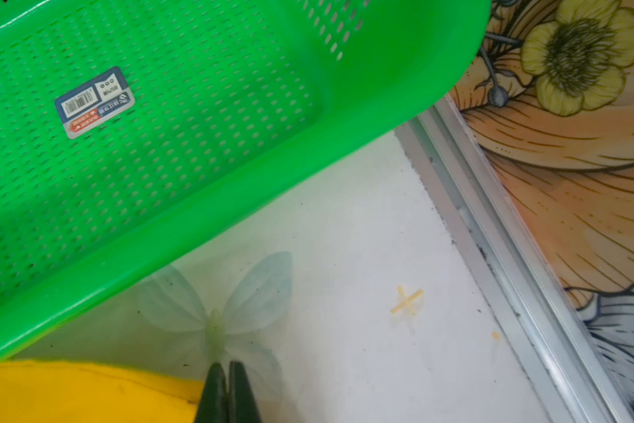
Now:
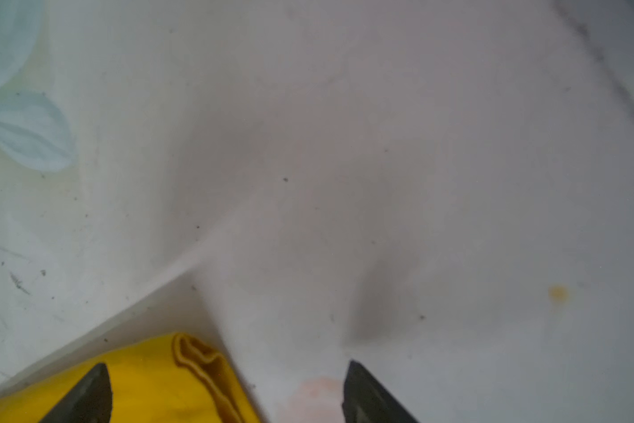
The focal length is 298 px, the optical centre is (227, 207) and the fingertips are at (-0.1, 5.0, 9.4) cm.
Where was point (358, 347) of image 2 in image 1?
out of view
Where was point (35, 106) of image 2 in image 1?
[261, 354]
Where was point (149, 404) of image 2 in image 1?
out of view
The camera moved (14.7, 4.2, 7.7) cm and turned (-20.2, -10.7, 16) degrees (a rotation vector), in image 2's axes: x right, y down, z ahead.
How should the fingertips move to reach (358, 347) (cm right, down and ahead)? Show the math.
In image 1: out of view, so can't triangulate
Estimated depth ≈ 10.4 cm
Right of the camera ≈ 4.6 cm
Down from the camera ≈ 4.5 cm
Offset = (right, down, depth) - fingertips = (4.6, 4.5, 10.4) - (-0.1, 5.0, 9.4) = (4.7, -0.5, 1.0) cm
Between the fingers? maybe
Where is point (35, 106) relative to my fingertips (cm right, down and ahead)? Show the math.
In image 1: (261, 354)
Lens distortion: small
Corrected for the turn = (261, 354) rotated by (20.2, 10.7, -16) degrees = (337, 222)
Shift in x = 337 - 35 = 302 px
Pixels from centre = 337 - 227 = 110 px
Depth = (focal length × move right - pixels from centre × move ahead) / shift = (298 × 14.7 - 110 × 7.7) / 302 = (4380.6 - 847) / 302 = 3533.6 / 302 = 11.7 cm
Right of the camera ≈ -7.5 cm
Down from the camera ≈ -3.7 cm
Offset = (right, down, depth) - fingertips = (-7.5, -3.7, 11.7) - (-0.1, 5.0, 9.4) = (-7.4, -8.7, 2.3) cm
Between the fingers? no
